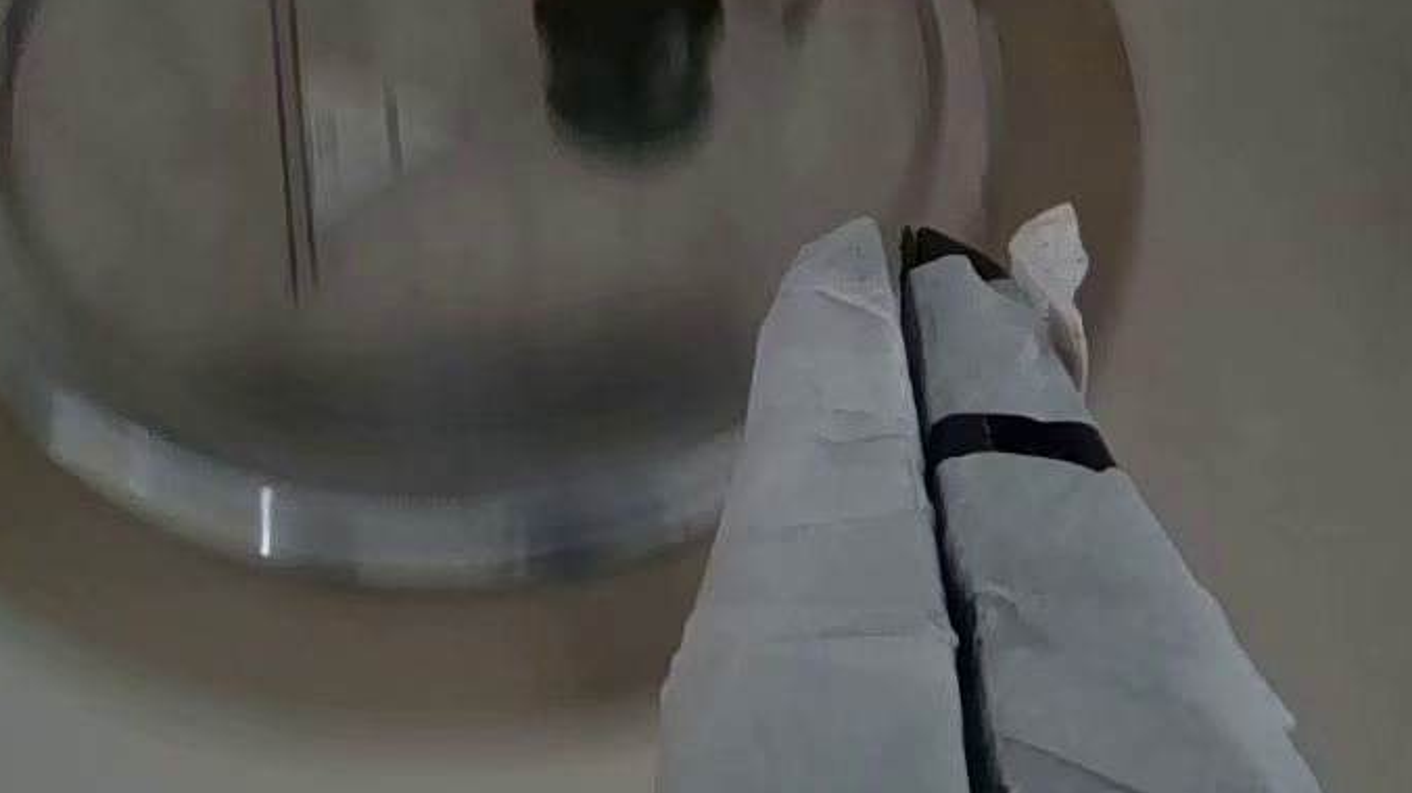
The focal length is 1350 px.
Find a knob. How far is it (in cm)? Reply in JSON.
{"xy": [629, 44], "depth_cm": 29.9}
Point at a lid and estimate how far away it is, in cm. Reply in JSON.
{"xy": [387, 201], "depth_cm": 30.6}
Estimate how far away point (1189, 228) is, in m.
0.315
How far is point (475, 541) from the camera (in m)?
0.266
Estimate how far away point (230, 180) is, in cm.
30.6
